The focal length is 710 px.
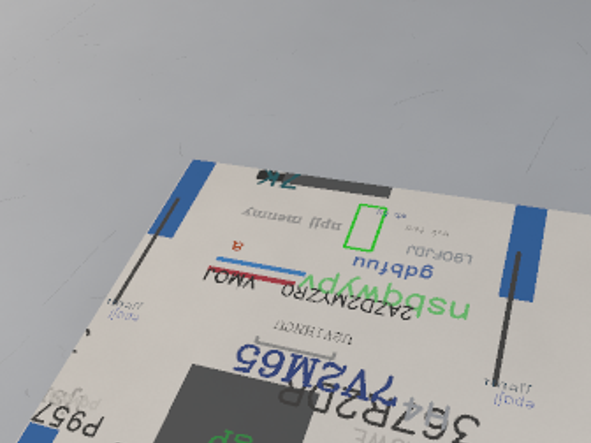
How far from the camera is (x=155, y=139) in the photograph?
280 mm

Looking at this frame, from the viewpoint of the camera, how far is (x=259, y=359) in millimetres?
191

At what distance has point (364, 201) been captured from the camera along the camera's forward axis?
8.91 inches

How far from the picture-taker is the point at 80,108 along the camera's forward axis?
30.2 centimetres

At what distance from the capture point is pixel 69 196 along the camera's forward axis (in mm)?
264

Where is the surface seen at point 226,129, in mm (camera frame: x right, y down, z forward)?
(-27, -36, 279)

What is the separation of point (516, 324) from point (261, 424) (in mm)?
72

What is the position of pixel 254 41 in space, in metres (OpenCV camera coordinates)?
(-0.018, -0.080, 0.319)

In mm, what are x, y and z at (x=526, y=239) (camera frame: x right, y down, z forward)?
(68, 5, 206)

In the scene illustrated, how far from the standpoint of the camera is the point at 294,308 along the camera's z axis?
201 millimetres

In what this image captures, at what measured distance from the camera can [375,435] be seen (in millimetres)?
171

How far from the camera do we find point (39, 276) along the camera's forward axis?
0.780 ft

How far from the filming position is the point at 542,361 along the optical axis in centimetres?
17.8
